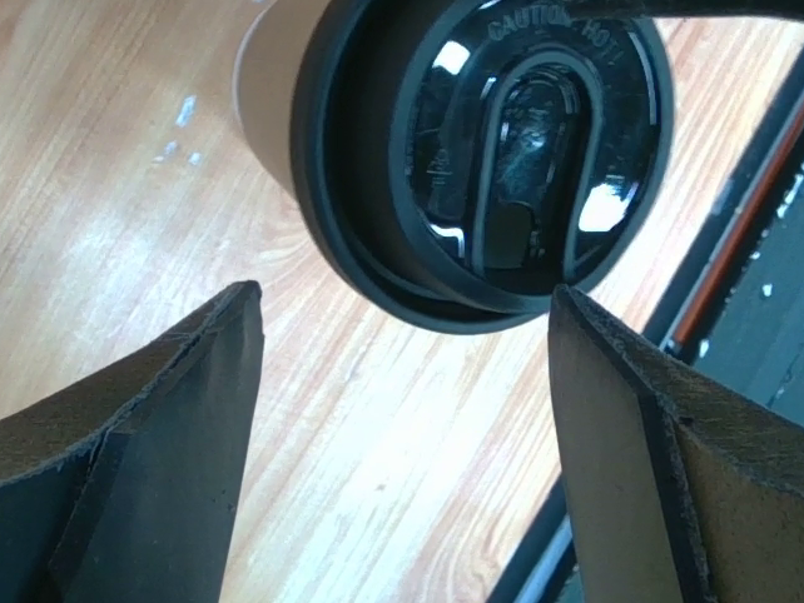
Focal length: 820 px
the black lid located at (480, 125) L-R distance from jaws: 1.4 centimeters right
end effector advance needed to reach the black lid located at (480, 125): 2.2 centimeters
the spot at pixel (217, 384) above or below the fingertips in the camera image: below
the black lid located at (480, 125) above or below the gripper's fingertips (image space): above
